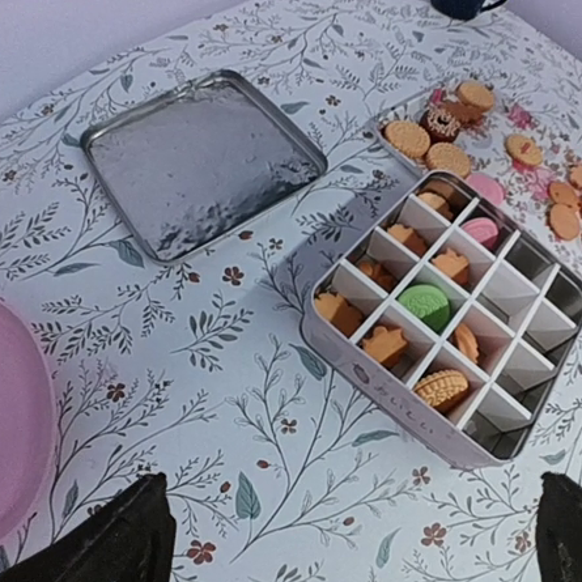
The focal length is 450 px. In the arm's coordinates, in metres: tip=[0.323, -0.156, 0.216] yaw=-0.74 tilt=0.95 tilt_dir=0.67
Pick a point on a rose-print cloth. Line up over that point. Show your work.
Rose-print cloth: pixel (302, 497)
Spot straight below the gripper: (287, 497)
Gap right in the picture: about 0.011 m
Gap up in the picture: about 0.001 m
Picture right, in the arm's axes = (cos(yaw), sin(yaw)) = (cos(-0.74), sin(-0.74)) = (0.738, -0.674)
Picture up, in the arm's axes = (-sin(yaw), cos(yaw)) = (0.674, 0.738)
Move = gap right * picture right + gap up * picture up = 0.011 * (0.738, -0.674) + 0.001 * (0.674, 0.738) = (0.009, -0.007) m
Goal = tip + move = (0.323, -0.156) + (0.009, -0.007) = (0.332, -0.163) m
Distance to move = sqrt(0.009^2 + (-0.007)^2) = 0.011 m
Lined up before the move (within 0.02 m)? 0.011 < 0.02, so yes
